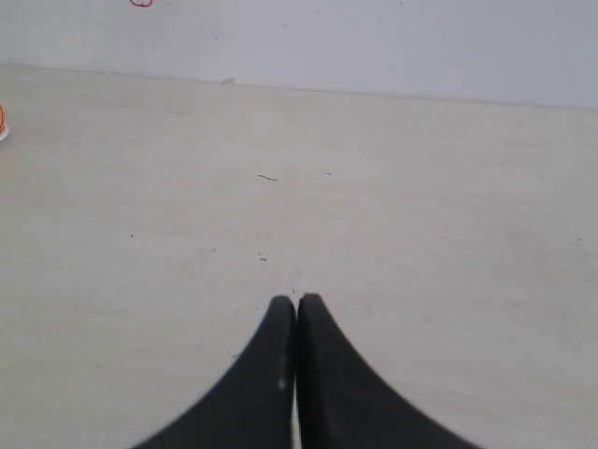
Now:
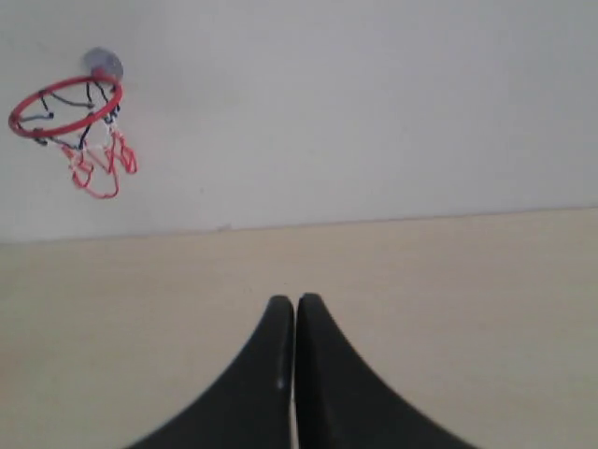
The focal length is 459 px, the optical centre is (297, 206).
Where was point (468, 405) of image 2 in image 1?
[405, 193]
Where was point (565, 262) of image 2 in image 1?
[507, 136]
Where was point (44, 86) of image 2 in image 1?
out of view
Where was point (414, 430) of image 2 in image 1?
on the gripper
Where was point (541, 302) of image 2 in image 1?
[479, 153]
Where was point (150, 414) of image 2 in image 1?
[154, 168]
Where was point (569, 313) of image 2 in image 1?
[499, 161]
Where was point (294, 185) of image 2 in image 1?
[299, 45]
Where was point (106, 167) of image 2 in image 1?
out of view
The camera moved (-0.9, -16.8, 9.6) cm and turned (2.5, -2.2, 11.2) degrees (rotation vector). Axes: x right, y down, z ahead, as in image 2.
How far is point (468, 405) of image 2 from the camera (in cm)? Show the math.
In image 1: (405, 193)
Lens distortion: small
Without the rotation = (405, 193) rotated by (-2.5, 2.2, -11.2) degrees = (421, 190)
Disparity in y = 190 - 405 = -215 px
Pixels from centre = 190 - 206 = -16 px
Depth = (focal length * move down - pixels from centre * move ahead) / disparity = (459 * (-16.8) - (-16) * 9.6) / (-215) = (-7711.2 - (-153.6)) / (-215) = -7557.6 / (-215) = 35.2 cm
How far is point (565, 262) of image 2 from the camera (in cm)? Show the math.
In image 1: (507, 136)
Lens distortion: small
Without the rotation = (507, 136) rotated by (-2.5, 2.2, -11.2) degrees = (511, 114)
Disparity in y = 114 - 262 = -148 px
Pixels from centre = 114 - 206 = -92 px
Depth = (focal length * move down - pixels from centre * move ahead) / disparity = (459 * (-16.8) - (-92) * 9.6) / (-148) = (-7711.2 - (-883.2)) / (-148) = -6828 / (-148) = 46.1 cm
